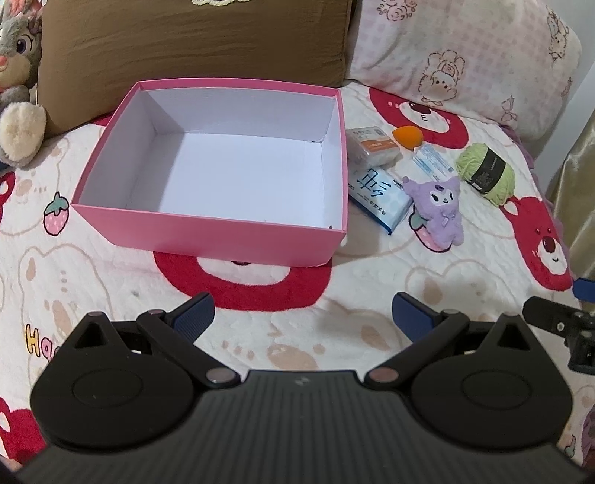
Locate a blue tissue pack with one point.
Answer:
(378, 196)

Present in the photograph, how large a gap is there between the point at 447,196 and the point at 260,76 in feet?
1.221

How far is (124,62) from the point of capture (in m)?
0.334

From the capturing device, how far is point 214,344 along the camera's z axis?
27.6 centimetres

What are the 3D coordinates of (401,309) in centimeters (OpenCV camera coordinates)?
(4.8, 3.7, 12.3)

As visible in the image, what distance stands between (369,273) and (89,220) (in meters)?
0.349

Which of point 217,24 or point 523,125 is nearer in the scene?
point 217,24

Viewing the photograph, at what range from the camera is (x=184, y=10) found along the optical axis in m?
0.305

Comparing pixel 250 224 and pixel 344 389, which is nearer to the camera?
pixel 344 389

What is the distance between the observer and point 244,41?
14.61 inches

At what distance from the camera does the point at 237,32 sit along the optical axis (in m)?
0.356

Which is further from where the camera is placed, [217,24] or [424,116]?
[424,116]

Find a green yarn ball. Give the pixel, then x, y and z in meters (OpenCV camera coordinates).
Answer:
[487, 173], at (0.320, -0.099, 0.389)

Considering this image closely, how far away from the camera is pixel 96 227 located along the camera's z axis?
0.266 metres

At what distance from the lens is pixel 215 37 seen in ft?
1.162

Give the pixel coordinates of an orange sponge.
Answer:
[405, 136]

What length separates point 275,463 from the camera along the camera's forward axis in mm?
36

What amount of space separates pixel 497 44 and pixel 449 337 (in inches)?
24.66

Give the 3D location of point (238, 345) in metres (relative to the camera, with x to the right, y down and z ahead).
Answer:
(-0.067, 0.125, 0.282)

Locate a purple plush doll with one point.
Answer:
[439, 210]

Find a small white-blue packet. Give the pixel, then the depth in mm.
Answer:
[433, 160], 422 mm

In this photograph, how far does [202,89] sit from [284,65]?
0.171 metres

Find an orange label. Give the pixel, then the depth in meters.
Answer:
[374,147], 0.377 meters
